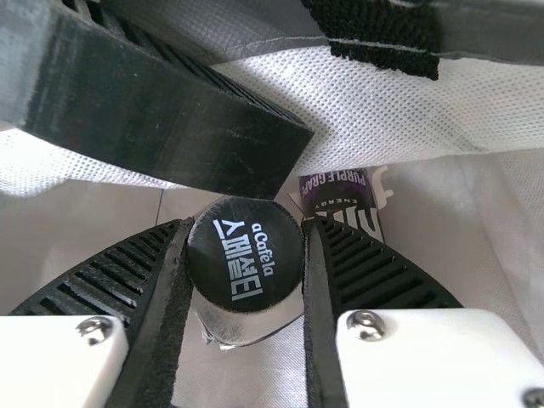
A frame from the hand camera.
From the camera, how far is the point at (252, 212)?
The point at (252, 212) sits about 4 inches away.
How far off is the point at (527, 115) from whoever took this picture?
3 inches or so.
How far is the point at (245, 105) to the point at (527, 115)?
The distance is about 3 inches.
